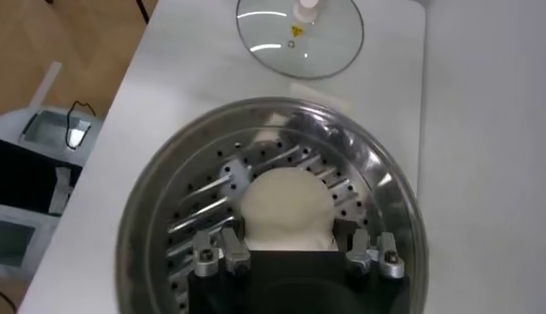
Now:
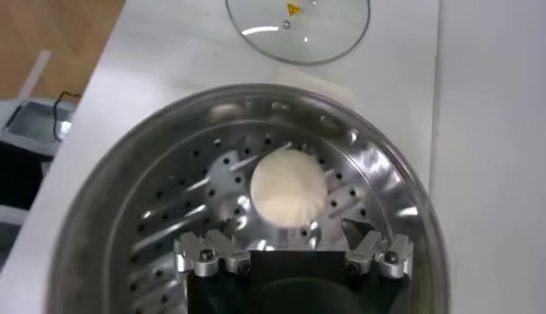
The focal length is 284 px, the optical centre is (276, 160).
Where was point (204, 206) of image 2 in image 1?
[227, 198]
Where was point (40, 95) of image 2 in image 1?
[51, 104]
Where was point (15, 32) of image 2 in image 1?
[28, 45]
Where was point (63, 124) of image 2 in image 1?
[73, 132]
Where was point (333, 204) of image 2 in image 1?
[334, 196]
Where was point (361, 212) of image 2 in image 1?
[357, 203]
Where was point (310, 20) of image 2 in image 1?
[311, 40]
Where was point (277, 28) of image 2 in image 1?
[280, 46]
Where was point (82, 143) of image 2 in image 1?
[111, 147]
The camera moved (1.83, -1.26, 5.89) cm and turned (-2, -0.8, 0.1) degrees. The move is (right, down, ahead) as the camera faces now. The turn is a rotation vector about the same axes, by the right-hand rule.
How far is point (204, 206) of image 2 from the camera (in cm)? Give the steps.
Match in image 1: (227, 198)
Lens distortion: small
With the camera's turn undone = (227, 198) rotated by (2, 0.8, -0.1) degrees = (231, 188)
Disparity in x = 231 - 204 = 27 px
Pixels from centre = 231 - 276 = -45 px
Depth = (focal length * move right - pixels from centre * move ahead) / disparity = (284 * 1.83 - (-45) * 5.89) / 27 = (519.72 - (-265.05)) / 27 = 784.77 / 27 = 29.1 cm
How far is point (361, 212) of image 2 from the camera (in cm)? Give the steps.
Match in image 1: (357, 203)
Lens distortion: small
With the camera's turn undone = (357, 203) rotated by (2, 0.8, -0.1) degrees = (361, 193)
Disparity in y = 193 - 212 = -19 px
Pixels from centre = 193 - 160 = 33 px
Depth = (focal length * move down - pixels from centre * move ahead) / disparity = (284 * (-1.26) - 33 * 5.89) / (-19) = (-357.84 - 194.37) / (-19) = -552.21 / (-19) = 29.1 cm
